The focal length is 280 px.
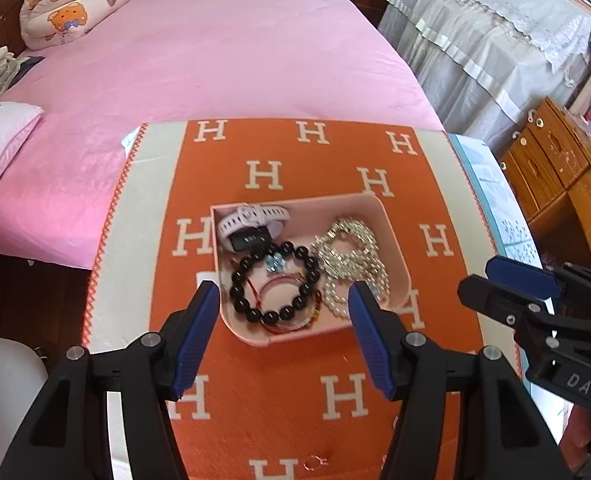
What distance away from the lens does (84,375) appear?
0.182 feet

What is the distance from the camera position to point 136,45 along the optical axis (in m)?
0.73

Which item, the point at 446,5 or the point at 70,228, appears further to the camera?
the point at 446,5

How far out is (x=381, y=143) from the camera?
0.41 metres

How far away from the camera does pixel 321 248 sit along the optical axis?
0.30m

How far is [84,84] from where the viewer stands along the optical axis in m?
0.60

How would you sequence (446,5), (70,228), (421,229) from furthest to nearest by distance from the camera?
(446,5) > (70,228) > (421,229)

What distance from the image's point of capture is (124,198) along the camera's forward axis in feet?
1.00

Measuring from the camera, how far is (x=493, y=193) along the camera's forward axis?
398 millimetres

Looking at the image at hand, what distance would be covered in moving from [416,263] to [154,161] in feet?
1.23

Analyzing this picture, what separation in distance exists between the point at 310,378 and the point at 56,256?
2.413 feet

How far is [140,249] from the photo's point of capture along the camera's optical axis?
0.922 ft

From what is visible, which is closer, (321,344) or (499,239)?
(321,344)

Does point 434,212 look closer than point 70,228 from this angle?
Yes

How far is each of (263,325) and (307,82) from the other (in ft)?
2.20

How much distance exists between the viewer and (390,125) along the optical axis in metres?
0.43

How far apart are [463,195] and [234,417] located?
1.429ft

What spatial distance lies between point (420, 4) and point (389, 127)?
1.75m

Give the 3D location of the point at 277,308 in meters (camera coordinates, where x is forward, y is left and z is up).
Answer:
(0.273, 0.018, -0.069)

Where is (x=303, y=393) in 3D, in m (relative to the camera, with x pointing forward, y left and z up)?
(0.240, -0.009, -0.151)

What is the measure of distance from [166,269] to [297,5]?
1.50 metres

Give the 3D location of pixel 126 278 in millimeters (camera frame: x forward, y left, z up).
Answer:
(263, 186, -47)

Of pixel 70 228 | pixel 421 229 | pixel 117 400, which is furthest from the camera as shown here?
pixel 70 228
